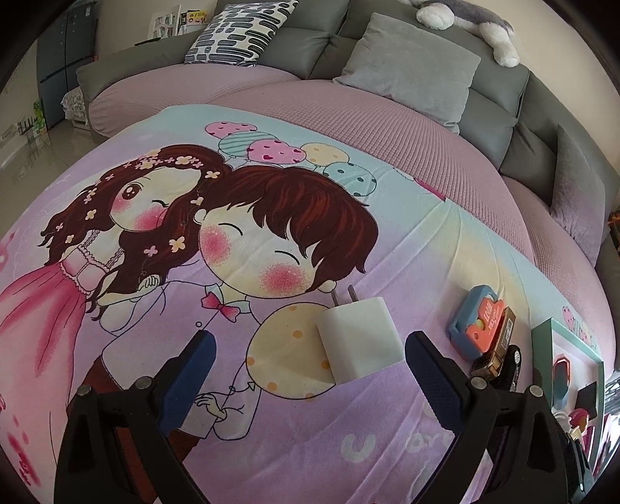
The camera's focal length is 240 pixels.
<question>Calculate the distance from the surface at [490, 142] to the white charger plug near [359, 337].</question>
<answer>35.4 inches</answer>
<question>Can you estimate how far the surface at [374, 266] is from the surface at [494, 216]?</question>
<answer>12.3 inches</answer>
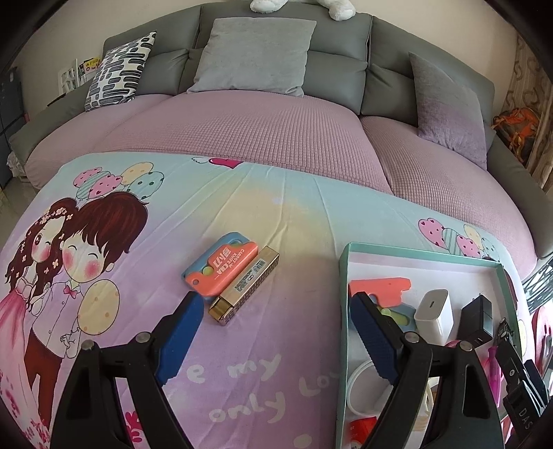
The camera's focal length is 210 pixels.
<question>Calculate the distance from the box near [418, 254] to the harmonica near [243, 285].</question>
<answer>7.3 inches</answer>
<question>Can you estimate how far the surface at [368, 257] is from the surface at [116, 169]?</question>
<answer>16.0 inches</answer>
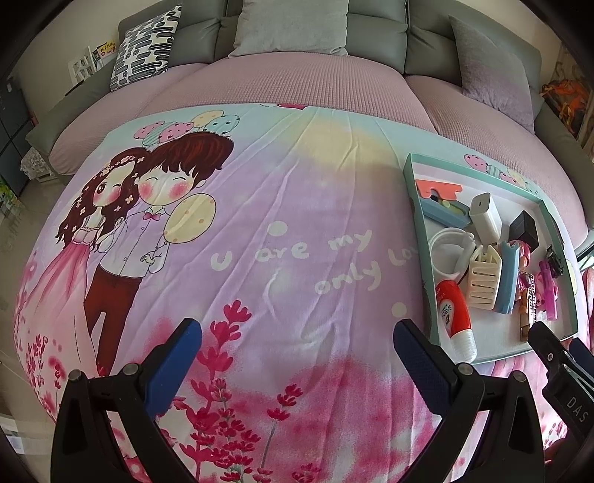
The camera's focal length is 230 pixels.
<question>Calculate the distance from the blanket near [297, 204] to the surface at [419, 185].</question>
<answer>5.4 inches</answer>
<question>Can you estimate how far the surface at [371, 355] is from the tray near [412, 185]?</question>
<answer>7.0 inches</answer>
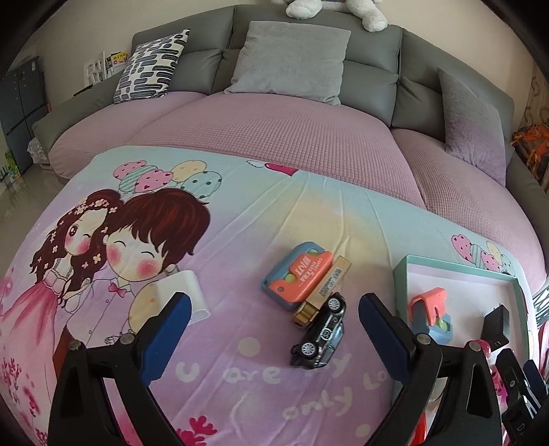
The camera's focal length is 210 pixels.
<question>Calculate the distance from the surface at [365, 78] to the surface at [284, 317].</question>
<answer>34.7 inches</answer>
<question>Can you estimate how far the tan box near [324, 291] is from the orange-and-blue case near [296, 276]?</question>
<answer>1.1 inches</answer>
